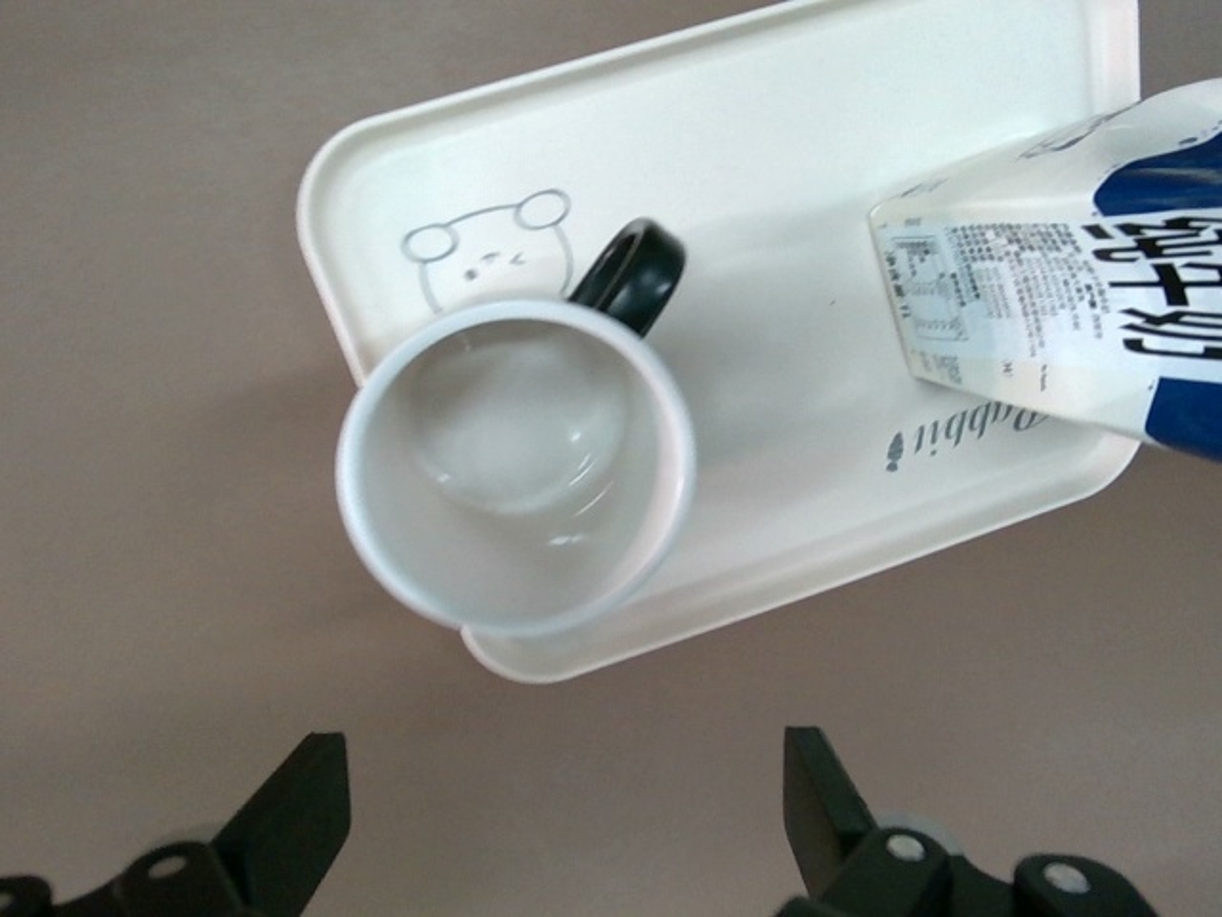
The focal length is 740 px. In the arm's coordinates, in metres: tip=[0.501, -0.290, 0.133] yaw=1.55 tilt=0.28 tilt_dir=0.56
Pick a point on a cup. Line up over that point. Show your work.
Cup: at (516, 469)
Going straight down, the gripper lands at: (550, 621)
Gap right in the image ≈ -0.005 m
Gap up in the image ≈ 0.020 m
Image right, in the arm's axes = (cos(yaw), sin(yaw)) = (cos(1.55), sin(1.55)) = (0.021, 1.000)
Image up, in the arm's axes = (-sin(yaw), cos(yaw)) = (-1.000, 0.021)
Move = gap right × image right + gap up × image up = -0.005 × (0.021, 1.000) + 0.020 × (-1.000, 0.021) = (-0.020, -0.005) m
Target = tip + move = (0.501, -0.290) + (-0.020, -0.005) = (0.481, -0.295) m
Length of the move = √((-0.020)² + (-0.005)²) = 0.021 m
Lined up before moving (within 0.02 m)? 0.021 ≥ 0.02, so no
